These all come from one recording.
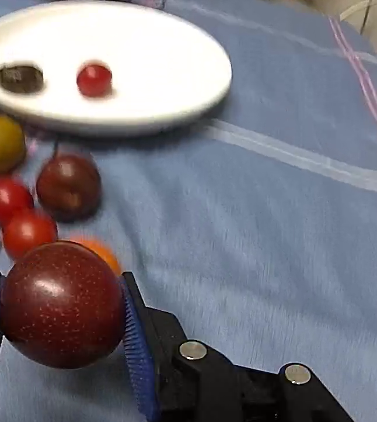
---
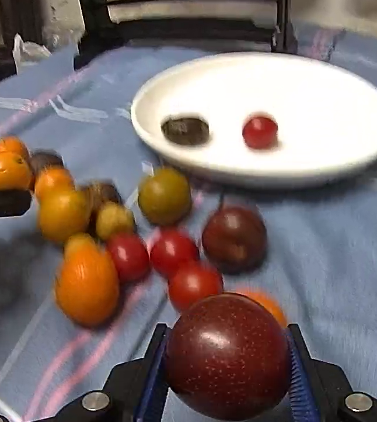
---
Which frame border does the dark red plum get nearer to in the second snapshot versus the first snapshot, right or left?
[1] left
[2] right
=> [2]
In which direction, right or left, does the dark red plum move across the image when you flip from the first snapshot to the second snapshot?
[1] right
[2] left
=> [1]
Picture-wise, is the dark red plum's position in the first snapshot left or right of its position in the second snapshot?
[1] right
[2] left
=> [2]
